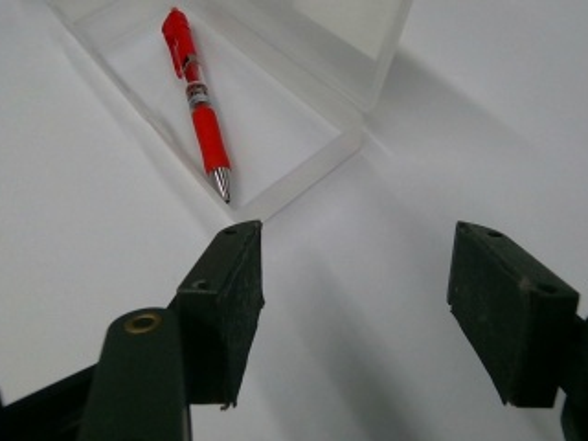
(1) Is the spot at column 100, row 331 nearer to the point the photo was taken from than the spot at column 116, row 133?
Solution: yes
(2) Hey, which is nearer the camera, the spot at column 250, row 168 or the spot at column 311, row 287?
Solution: The spot at column 311, row 287 is nearer the lens.
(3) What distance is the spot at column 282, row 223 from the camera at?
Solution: The depth is 17.3 cm.
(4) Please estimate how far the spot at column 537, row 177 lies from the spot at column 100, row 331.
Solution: I get 19.2 cm.
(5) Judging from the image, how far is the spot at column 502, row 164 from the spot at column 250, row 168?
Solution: Approximately 11.4 cm.
